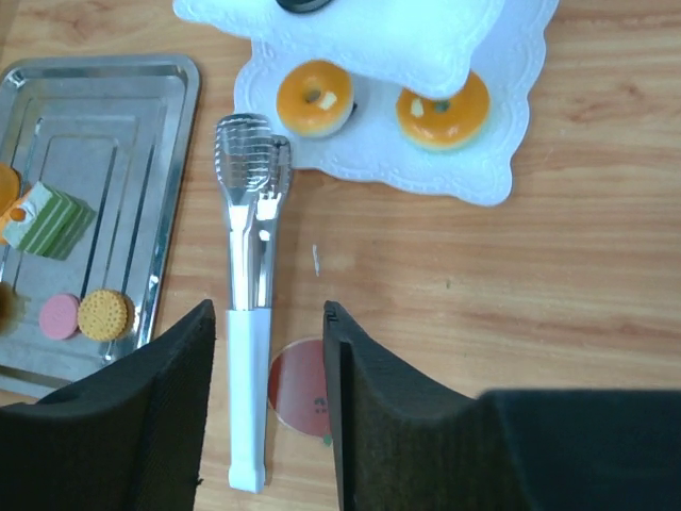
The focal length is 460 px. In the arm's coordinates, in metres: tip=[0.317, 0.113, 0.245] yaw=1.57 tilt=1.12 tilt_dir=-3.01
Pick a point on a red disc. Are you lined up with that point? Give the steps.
Red disc: pixel (298, 394)
Spot straight below the gripper: (357, 344)
Gap right in the image ≈ -0.049 m
Gap up in the image ≈ -0.040 m
Image right, in the arm's axes = (cos(yaw), sin(yaw)) = (cos(1.57), sin(1.57)) = (0.001, 1.000)
Image up, in the arm's axes = (-sin(yaw), cos(yaw)) = (-1.000, 0.001)
Move = gap right × image right + gap up × image up = -0.049 × (0.001, 1.000) + (-0.040) × (-1.000, 0.001) = (0.040, -0.049) m
Goal = tip + move = (0.317, 0.113) + (0.040, -0.049) = (0.357, 0.064) m
Length of the move = √(0.040² + (-0.049)²) = 0.063 m
Lined up (within 0.02 m)? 0.063 ≥ 0.02, so no
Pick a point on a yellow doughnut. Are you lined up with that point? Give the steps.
Yellow doughnut: pixel (314, 101)
Spot straight below the gripper: (357, 344)
Gap right in the image ≈ -0.025 m
Gap up in the image ≈ 0.196 m
Image right, in the arm's axes = (cos(yaw), sin(yaw)) = (cos(1.57), sin(1.57)) = (0.001, 1.000)
Image up, in the arm's axes = (-sin(yaw), cos(yaw)) = (-1.000, 0.001)
Move = gap right × image right + gap up × image up = -0.025 × (0.001, 1.000) + 0.196 × (-1.000, 0.001) = (-0.196, -0.025) m
Goal = tip + move = (0.317, 0.113) + (-0.196, -0.025) = (0.121, 0.088) m
Length of the move = √((-0.196)² + (-0.025)²) = 0.198 m
Lined up (within 0.02 m)? 0.198 ≥ 0.02, so no
